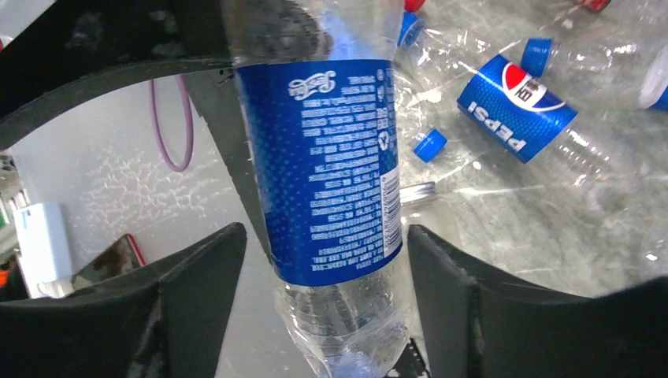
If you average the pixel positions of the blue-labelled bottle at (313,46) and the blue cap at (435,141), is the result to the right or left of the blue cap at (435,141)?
Left.
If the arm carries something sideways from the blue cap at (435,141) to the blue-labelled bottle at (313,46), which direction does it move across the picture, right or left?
Left.
